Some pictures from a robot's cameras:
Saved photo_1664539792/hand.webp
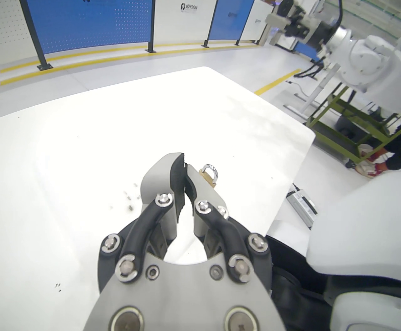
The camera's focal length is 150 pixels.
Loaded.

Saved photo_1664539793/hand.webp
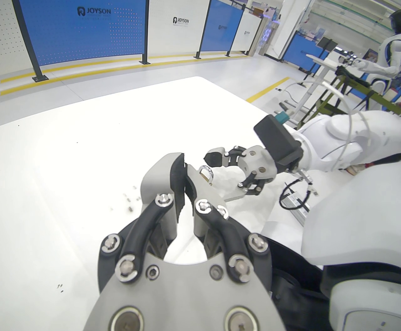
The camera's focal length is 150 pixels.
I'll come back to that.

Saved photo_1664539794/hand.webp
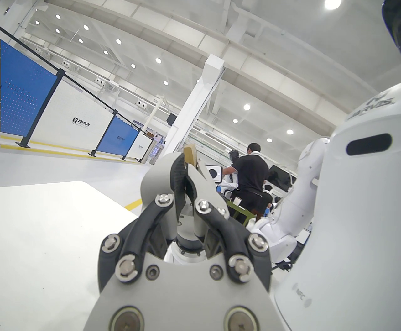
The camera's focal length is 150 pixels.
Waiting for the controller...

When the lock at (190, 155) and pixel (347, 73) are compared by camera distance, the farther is pixel (347, 73).
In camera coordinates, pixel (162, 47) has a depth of 18.6 ft.
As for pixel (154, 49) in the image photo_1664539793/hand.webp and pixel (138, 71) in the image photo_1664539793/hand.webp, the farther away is pixel (154, 49) in the image photo_1664539793/hand.webp.
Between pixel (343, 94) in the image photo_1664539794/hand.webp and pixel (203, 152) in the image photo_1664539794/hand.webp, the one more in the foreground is pixel (343, 94) in the image photo_1664539794/hand.webp.
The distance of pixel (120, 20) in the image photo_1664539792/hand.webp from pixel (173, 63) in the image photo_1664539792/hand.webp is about 2.6 ft.
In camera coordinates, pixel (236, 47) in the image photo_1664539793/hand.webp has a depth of 13.4 ft.
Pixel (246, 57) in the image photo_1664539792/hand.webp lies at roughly 10.5 ft from the camera.
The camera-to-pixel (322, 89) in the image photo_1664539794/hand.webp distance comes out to 16.2 ft.
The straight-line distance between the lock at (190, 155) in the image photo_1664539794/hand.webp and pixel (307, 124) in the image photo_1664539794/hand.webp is 23.0 ft.
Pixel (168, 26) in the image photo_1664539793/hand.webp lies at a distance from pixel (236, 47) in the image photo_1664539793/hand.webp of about 8.8 ft.
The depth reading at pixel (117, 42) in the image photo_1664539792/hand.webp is 6.1 ft.
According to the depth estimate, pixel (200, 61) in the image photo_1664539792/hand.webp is 8.0 ft from the camera.
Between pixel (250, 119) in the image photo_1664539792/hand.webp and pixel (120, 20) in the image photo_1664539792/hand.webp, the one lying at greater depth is pixel (120, 20) in the image photo_1664539792/hand.webp.
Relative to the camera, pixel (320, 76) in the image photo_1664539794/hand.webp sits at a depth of 15.6 ft.
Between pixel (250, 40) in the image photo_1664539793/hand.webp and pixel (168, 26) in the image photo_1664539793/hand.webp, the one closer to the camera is pixel (168, 26) in the image photo_1664539793/hand.webp.
